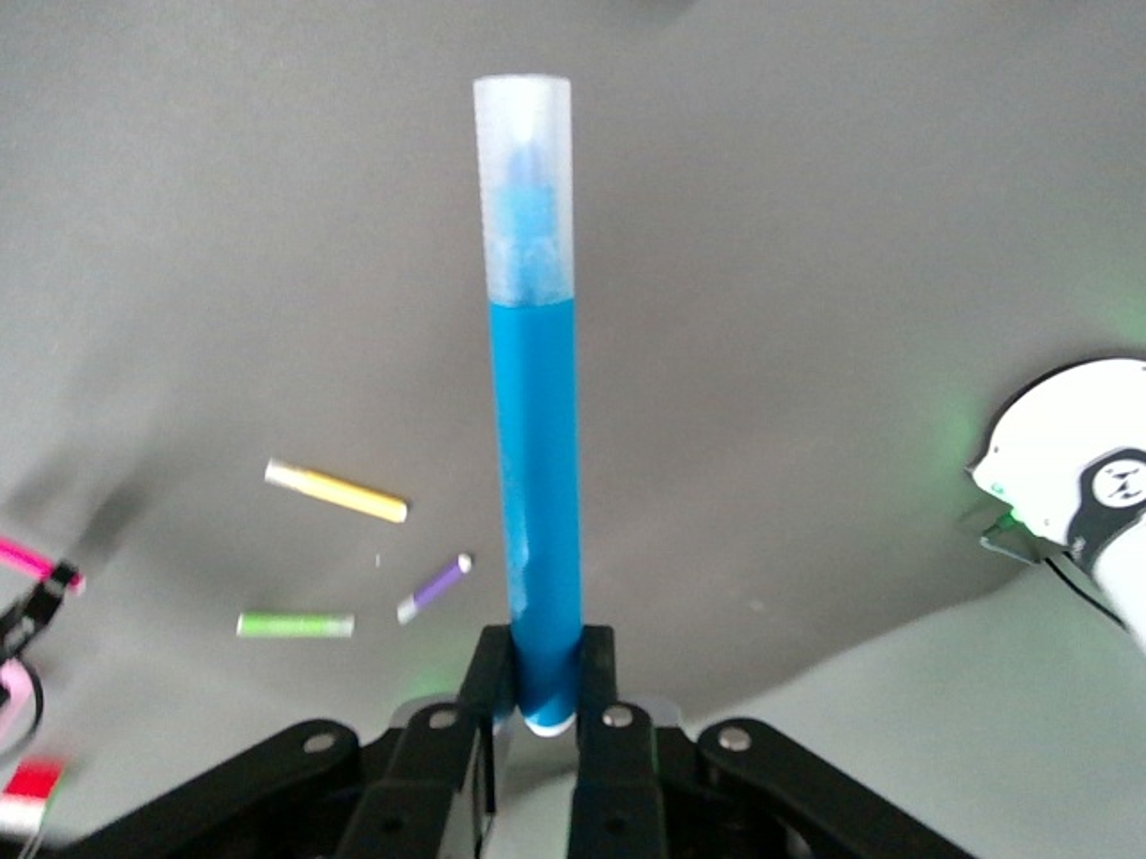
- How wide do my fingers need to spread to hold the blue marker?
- 1.5 cm
